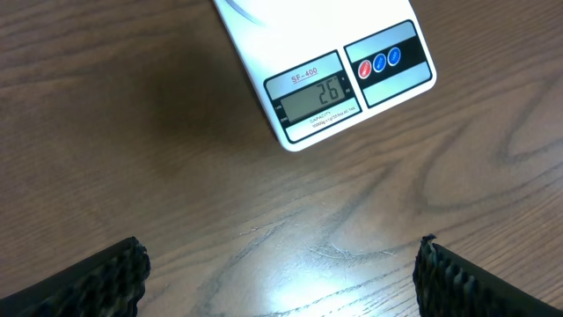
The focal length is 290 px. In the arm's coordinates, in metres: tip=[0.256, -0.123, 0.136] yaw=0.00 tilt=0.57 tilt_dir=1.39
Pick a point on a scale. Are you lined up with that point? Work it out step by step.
Scale: pixel (335, 54)
Spot straight below the gripper: (261, 216)
Gap right in the picture ≈ 0.056 m
Gap up in the picture ≈ 0.133 m
Picture right, in the arm's axes = (cos(yaw), sin(yaw)) = (cos(0.00), sin(0.00)) = (1.000, 0.000)
Picture up, in the arm's axes = (-sin(yaw), cos(yaw)) = (0.000, 1.000)
Move = gap right × picture right + gap up × picture up = 0.056 × (1.000, 0.000) + 0.133 × (0.000, 1.000) = (0.056, 0.133) m
Goal = tip + move = (0.256, -0.123) + (0.056, 0.133) = (0.312, 0.010) m
Length of the move = √(0.056² + 0.133²) = 0.144 m
Lined up (within 0.02 m)? 0.144 ≥ 0.02, so no
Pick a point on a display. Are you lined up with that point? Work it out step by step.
Display: pixel (323, 93)
Spot straight below the gripper: (261, 216)
Gap right in the picture ≈ 0.046 m
Gap up in the picture ≈ 0.100 m
Picture right, in the arm's axes = (cos(yaw), sin(yaw)) = (cos(0.00), sin(0.00)) = (1.000, 0.000)
Picture up, in the arm's axes = (-sin(yaw), cos(yaw)) = (0.000, 1.000)
Move = gap right × picture right + gap up × picture up = 0.046 × (1.000, 0.000) + 0.100 × (0.000, 1.000) = (0.046, 0.100) m
Goal = tip + move = (0.256, -0.123) + (0.046, 0.100) = (0.302, -0.023) m
Length of the move = √(0.046² + 0.100²) = 0.110 m
Lined up (within 0.02 m)? 0.110 ≥ 0.02, so no
